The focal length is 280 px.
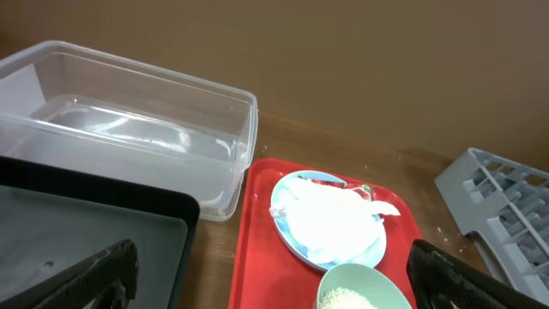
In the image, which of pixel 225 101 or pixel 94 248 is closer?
pixel 94 248

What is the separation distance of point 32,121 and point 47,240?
0.415ft

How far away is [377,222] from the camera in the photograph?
44.4 cm

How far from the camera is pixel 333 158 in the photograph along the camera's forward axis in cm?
58.1

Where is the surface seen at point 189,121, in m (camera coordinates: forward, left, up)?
(0.493, 0.152, 0.061)

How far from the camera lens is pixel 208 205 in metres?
0.382

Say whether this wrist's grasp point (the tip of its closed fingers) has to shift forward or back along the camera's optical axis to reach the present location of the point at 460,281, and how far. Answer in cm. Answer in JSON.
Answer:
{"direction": "back", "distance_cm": 2.6}

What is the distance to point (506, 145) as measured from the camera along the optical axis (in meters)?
0.671

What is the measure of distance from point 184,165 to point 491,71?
621 mm

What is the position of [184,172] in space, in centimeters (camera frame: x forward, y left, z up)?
(32.8, 10.6, -2.0)

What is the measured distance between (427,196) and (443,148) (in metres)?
0.177

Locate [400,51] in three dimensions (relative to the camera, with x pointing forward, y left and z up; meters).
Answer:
(0.542, -0.246, 0.205)

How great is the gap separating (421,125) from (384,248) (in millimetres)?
367

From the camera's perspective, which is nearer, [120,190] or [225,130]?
[120,190]

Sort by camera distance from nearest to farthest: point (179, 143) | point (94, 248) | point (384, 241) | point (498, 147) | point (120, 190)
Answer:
point (94, 248), point (120, 190), point (384, 241), point (179, 143), point (498, 147)

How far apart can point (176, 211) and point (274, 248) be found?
0.453 feet

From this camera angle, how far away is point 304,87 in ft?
1.973

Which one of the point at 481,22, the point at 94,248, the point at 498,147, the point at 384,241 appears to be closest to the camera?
the point at 94,248

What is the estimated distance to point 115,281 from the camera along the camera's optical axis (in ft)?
0.268

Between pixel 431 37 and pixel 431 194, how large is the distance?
318 millimetres

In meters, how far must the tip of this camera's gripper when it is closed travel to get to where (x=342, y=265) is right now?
0.269

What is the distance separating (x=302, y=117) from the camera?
0.649 metres

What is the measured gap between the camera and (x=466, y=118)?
2.067 ft

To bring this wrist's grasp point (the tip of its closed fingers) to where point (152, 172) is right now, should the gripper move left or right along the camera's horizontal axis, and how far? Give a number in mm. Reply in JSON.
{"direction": "left", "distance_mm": 143}

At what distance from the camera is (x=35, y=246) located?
28.6 centimetres

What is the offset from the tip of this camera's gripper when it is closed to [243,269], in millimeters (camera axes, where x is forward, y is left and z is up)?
(243, 38, -105)
